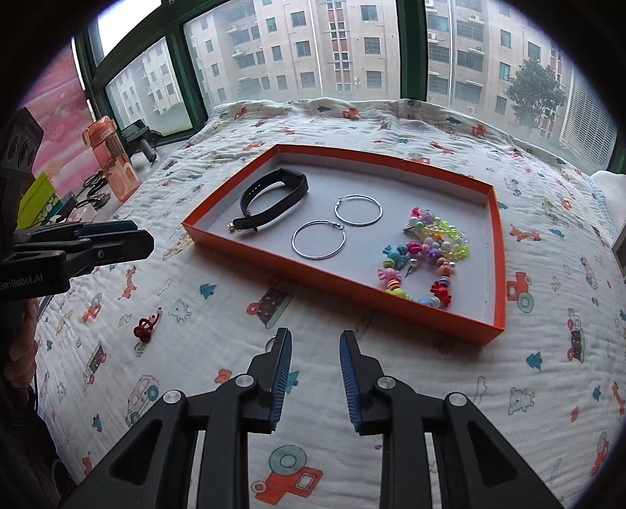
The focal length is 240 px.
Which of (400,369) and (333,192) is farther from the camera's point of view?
(333,192)

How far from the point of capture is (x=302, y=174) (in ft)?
0.840

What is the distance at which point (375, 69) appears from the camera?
1.213 ft

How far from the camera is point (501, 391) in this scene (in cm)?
11.4

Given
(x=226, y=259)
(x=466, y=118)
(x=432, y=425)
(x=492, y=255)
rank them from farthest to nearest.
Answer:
(x=466, y=118) > (x=226, y=259) > (x=492, y=255) > (x=432, y=425)

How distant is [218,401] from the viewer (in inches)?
2.58

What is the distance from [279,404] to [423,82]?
556 millimetres

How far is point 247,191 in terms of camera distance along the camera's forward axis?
0.872 ft

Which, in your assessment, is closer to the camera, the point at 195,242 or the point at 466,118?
the point at 195,242

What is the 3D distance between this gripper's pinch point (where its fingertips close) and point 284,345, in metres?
0.029

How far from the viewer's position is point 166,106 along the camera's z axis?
0.576 metres

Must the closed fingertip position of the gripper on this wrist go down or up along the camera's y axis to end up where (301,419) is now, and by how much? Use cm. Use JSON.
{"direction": "down", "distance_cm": 5.6}

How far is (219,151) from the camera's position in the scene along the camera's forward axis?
401 mm

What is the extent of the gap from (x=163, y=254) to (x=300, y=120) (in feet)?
1.272

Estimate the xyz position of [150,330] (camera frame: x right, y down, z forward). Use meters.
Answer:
(-0.150, 0.054, 0.179)

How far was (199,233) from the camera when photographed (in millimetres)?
218

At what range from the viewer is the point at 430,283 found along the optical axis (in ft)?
0.583

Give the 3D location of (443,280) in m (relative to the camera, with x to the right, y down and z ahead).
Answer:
(0.097, 0.007, 0.163)

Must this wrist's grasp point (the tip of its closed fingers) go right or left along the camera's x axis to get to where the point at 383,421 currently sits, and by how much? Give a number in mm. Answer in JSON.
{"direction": "right", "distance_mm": 21}

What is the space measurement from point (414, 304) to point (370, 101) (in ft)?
1.542

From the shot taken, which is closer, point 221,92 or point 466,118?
point 466,118

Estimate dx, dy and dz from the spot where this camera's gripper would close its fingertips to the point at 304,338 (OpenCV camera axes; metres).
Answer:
(-0.008, 0.011, 0.036)

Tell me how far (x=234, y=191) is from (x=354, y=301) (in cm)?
20.8

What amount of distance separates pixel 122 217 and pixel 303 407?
449mm

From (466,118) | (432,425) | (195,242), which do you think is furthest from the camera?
(466,118)

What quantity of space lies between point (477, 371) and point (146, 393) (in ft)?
0.831

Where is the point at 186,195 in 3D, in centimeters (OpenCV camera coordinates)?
(-19.9, -11.7, 32.4)
